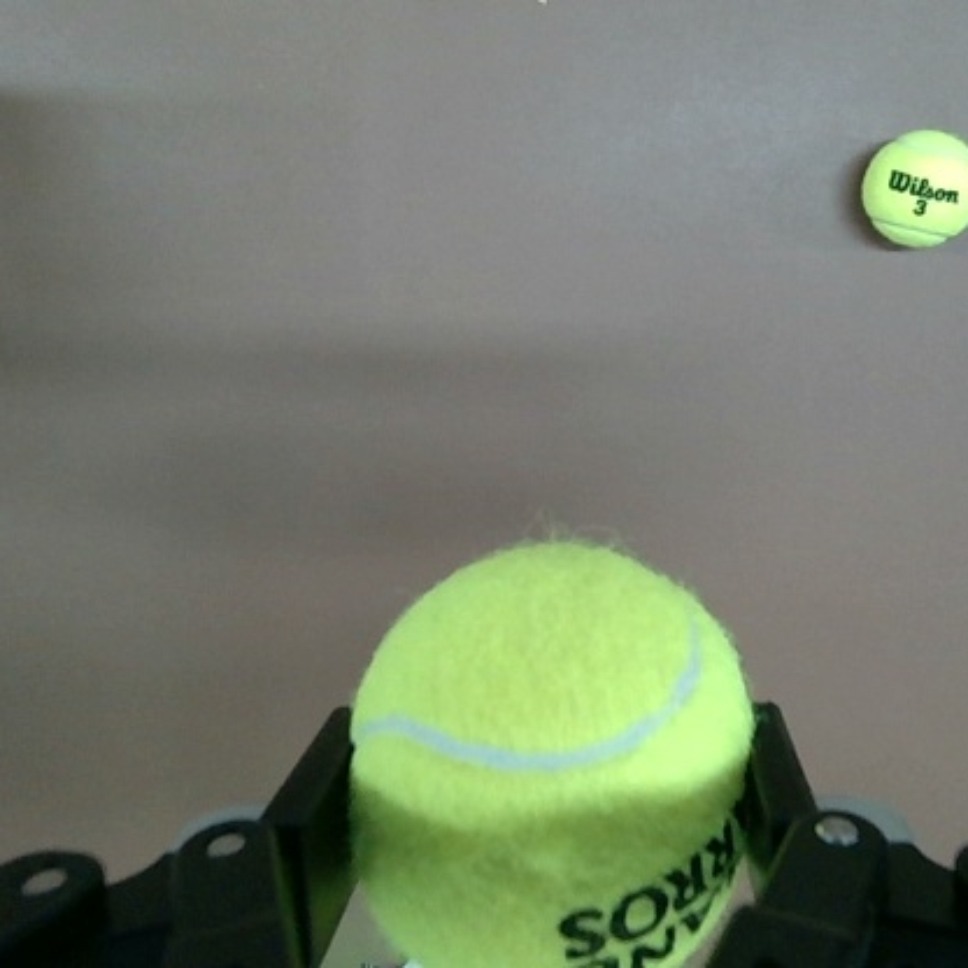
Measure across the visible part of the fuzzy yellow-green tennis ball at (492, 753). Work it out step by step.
Real size: about 5.7 cm
Opposite edges: (354, 753), (748, 753)
Size in pixels = 748 - 354 = 394 px
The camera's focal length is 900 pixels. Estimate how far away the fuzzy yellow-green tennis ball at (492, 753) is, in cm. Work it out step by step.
Distance from the camera = focal length * real size / size in pixels = 900 * 5.7 / 394 = 13.0 cm
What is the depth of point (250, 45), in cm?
55.6
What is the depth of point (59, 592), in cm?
63.1
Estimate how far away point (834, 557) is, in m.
0.626
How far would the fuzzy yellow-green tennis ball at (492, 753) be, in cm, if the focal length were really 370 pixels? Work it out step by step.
Distance from the camera = focal length * real size / size in pixels = 370 * 5.7 / 394 = 5.4 cm
